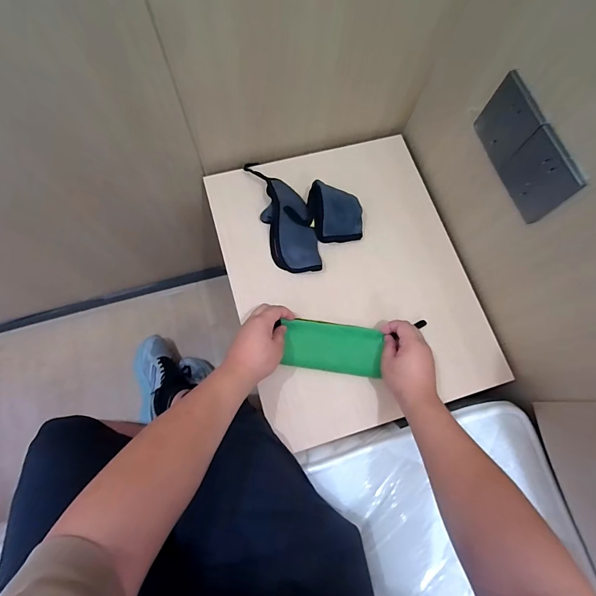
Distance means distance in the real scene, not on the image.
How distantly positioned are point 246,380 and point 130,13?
433 mm

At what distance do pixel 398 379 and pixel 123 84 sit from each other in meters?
0.533

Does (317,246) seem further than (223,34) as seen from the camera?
Yes

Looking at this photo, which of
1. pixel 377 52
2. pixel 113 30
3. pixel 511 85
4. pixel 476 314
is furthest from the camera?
pixel 476 314

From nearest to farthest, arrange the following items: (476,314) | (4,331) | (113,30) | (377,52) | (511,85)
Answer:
(113,30), (511,85), (377,52), (476,314), (4,331)

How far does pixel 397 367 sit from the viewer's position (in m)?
0.474

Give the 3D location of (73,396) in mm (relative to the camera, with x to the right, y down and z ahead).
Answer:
(-647, 285, 986)

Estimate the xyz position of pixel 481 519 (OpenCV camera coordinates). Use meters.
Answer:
(0.160, 0.194, 0.298)

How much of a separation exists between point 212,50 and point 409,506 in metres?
0.670

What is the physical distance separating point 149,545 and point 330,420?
0.981 feet

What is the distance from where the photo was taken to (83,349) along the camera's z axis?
1003 millimetres

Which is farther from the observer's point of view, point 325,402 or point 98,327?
point 98,327

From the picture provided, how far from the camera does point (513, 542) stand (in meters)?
0.276

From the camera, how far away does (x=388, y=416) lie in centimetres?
52.5

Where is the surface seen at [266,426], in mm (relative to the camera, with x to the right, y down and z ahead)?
(-46, 187, 498)

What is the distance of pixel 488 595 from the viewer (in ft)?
0.914

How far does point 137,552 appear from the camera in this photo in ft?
0.865

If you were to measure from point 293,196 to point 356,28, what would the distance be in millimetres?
248

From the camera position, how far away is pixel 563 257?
1.373ft

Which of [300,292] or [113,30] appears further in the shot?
[300,292]

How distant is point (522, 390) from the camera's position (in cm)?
53.8

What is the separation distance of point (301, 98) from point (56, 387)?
3.289ft

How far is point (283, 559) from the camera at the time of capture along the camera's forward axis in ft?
1.311
